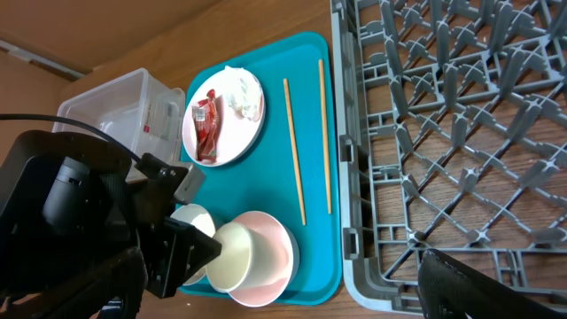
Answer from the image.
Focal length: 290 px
Distance of the white cup near (241, 269) from the gripper fingertips? Around 256 mm.
what's the forward distance to the teal tray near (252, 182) from the fingertips along the gripper's pointing direction Around 335 mm.
Is the white plate near (239, 132) inside 200 mm of the manipulator's finger tips? Nope.
Should the hand be moved left or right to match up with the teal tray? Left.
